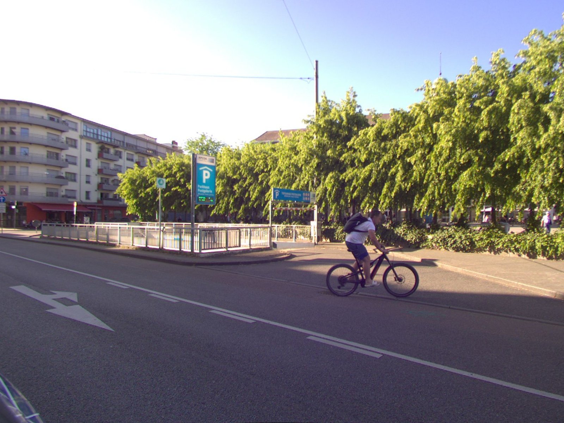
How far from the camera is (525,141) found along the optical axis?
11317 mm

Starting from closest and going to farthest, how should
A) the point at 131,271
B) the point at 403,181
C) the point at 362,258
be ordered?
1. the point at 362,258
2. the point at 131,271
3. the point at 403,181

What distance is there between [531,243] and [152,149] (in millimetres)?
78261

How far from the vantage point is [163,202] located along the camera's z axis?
3372cm

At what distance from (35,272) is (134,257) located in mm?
4691

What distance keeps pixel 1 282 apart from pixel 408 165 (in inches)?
585

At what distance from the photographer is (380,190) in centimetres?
1700

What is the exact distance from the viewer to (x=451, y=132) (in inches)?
522

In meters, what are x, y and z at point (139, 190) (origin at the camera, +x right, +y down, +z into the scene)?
(-14.36, -2.01, 35.42)

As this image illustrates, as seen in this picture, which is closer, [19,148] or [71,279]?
[71,279]

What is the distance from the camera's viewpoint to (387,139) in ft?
56.6

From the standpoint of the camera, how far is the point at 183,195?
32.9 m

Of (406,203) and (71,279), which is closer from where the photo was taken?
(71,279)

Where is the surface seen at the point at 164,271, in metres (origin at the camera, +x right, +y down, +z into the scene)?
(-3.54, 1.76, 10.59)

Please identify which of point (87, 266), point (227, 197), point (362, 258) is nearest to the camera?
point (362, 258)

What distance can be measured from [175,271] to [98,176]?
62239mm

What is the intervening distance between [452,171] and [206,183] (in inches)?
395

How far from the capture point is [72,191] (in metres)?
59.2

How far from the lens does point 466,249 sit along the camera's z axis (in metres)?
14.3

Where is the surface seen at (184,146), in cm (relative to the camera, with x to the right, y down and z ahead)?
(-1491, -969, 5360)

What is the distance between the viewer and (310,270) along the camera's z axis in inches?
427

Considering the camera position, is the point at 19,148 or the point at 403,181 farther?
the point at 19,148

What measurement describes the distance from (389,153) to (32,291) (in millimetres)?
14135
